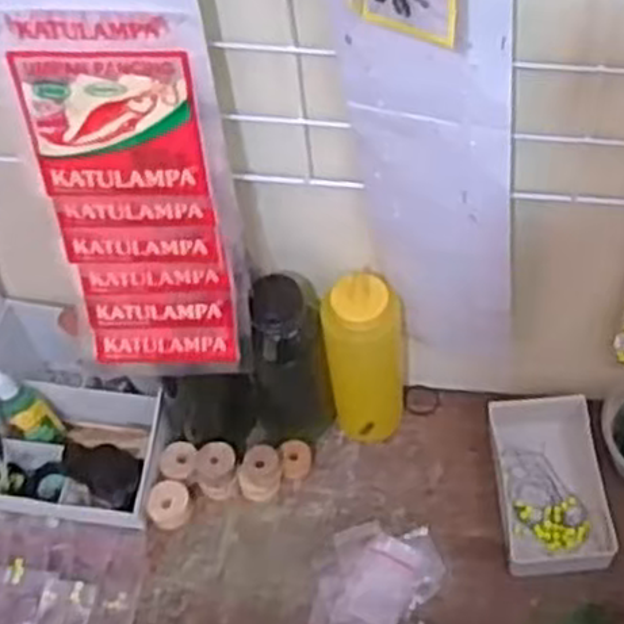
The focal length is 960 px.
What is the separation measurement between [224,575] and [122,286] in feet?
0.869

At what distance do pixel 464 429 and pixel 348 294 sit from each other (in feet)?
0.664

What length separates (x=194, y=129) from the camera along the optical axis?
22.19 inches

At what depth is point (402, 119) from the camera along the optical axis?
1.830ft

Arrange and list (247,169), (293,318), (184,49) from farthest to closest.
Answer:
(293,318)
(247,169)
(184,49)

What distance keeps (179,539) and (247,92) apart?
39.3cm

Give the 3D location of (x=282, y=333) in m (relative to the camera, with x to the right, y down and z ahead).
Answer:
(-0.021, 0.015, 0.723)

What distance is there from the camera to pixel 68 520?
834 millimetres

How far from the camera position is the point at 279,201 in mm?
743

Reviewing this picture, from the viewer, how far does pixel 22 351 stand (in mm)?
894

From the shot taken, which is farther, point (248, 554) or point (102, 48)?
point (248, 554)

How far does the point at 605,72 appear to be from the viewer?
519mm

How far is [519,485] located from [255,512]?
219mm

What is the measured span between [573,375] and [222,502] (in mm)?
307

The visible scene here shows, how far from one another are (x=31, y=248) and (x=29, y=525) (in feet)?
0.733

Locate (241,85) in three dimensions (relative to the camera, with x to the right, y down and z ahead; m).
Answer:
(-0.043, -0.138, 0.586)

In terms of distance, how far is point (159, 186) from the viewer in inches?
23.43

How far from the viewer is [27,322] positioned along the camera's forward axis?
88.6 centimetres

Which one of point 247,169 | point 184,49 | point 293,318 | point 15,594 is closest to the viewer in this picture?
point 184,49

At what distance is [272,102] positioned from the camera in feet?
1.943

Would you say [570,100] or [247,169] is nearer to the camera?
[570,100]

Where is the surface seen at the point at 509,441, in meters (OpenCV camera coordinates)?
(0.169, 0.110, 0.818)

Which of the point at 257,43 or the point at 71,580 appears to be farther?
the point at 71,580
